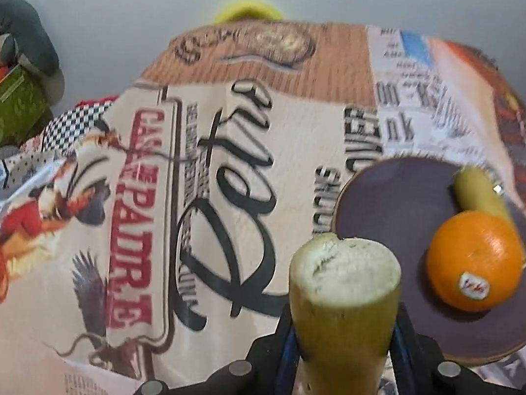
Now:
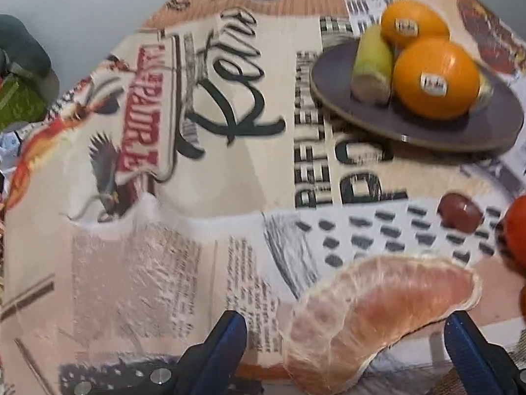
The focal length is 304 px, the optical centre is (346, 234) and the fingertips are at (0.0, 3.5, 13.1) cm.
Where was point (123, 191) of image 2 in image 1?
[115, 353]
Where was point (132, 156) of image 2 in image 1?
[122, 305]
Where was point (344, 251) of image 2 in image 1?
out of view
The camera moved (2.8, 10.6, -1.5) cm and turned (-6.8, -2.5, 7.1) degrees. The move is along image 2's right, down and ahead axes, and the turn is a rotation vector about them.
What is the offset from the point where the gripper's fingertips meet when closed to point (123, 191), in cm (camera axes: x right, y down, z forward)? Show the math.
In image 1: (115, 353)
Lens distortion: too large to triangulate
Estimated depth ≈ 17.2 cm
Right of the camera ≈ -15.9 cm
Down from the camera ≈ -3.0 cm
From the fingertips = (right, down, depth) − fingertips = (-15.9, -3.0, 17.2) − (0.0, 3.5, 13.1) = (-15.9, -6.5, 4.1) cm
Would closing now pinch that exact spot? no
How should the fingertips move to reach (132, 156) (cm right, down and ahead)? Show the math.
In image 1: (122, 305)
Lens distortion: too large to triangulate
Estimated depth ≈ 18.8 cm
Right of the camera ≈ -16.7 cm
Down from the camera ≈ -6.1 cm
From the fingertips = (right, down, depth) − fingertips = (-16.7, -6.1, 18.8) − (0.0, 3.5, 13.1) = (-16.7, -9.6, 5.7) cm
Would closing now pinch that exact spot? no
